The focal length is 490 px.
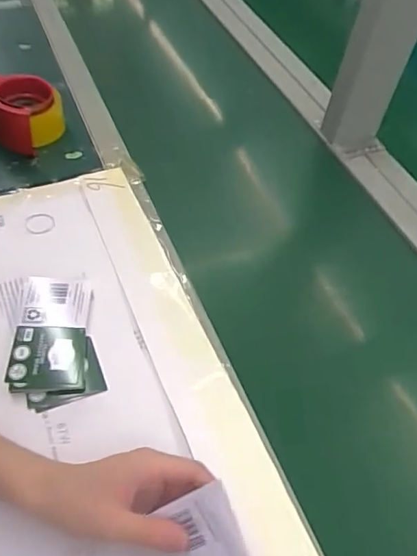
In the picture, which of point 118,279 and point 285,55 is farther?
point 285,55

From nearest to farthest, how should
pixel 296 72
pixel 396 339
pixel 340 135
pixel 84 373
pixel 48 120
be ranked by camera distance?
pixel 84 373 → pixel 48 120 → pixel 340 135 → pixel 296 72 → pixel 396 339

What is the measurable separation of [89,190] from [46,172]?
7.2cm

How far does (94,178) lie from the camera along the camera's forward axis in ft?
2.183

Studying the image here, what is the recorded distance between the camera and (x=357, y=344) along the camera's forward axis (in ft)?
4.070

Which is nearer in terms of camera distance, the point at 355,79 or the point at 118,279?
the point at 118,279

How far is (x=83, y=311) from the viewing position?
1.720ft

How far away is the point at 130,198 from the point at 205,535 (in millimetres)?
431

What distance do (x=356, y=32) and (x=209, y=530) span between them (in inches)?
25.64

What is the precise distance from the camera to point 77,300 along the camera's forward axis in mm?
528

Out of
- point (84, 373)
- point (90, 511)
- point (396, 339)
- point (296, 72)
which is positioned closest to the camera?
point (90, 511)

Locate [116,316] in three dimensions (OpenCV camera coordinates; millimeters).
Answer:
(-101, 42, 532)

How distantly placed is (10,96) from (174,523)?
1.938 ft

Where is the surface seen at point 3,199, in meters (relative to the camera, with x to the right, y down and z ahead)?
(-0.263, -0.100, 0.626)

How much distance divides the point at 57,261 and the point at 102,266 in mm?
53

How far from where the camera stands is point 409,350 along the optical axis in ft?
3.775

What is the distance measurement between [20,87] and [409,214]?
22.39 inches

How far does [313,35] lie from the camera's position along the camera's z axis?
135.6 cm

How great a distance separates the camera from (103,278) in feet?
1.838

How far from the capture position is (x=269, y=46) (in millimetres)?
972

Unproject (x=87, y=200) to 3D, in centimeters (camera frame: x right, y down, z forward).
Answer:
(-16.0, -10.2, 64.6)

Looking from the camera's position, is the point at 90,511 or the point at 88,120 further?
the point at 88,120

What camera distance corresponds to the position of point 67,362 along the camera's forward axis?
483 millimetres
